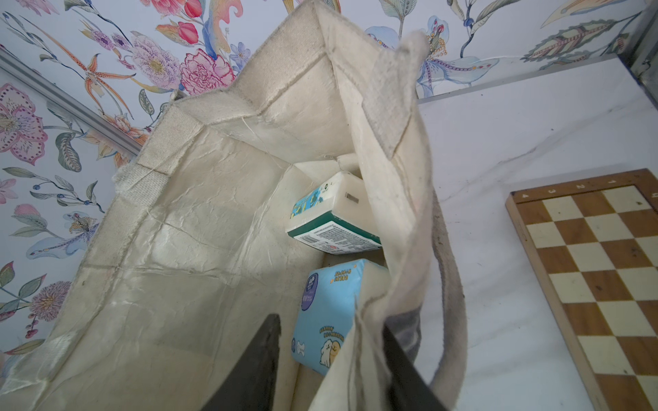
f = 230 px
Looking down the gripper's axis, the fingertips are behind the light blue pack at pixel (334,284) by twelve centimetres.
From the end effector fingertips to the cream canvas bag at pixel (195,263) it is twenty-three centimetres.
To be in line with the wooden chessboard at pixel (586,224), the fingertips should slide twenty-eight centimetres to the right.
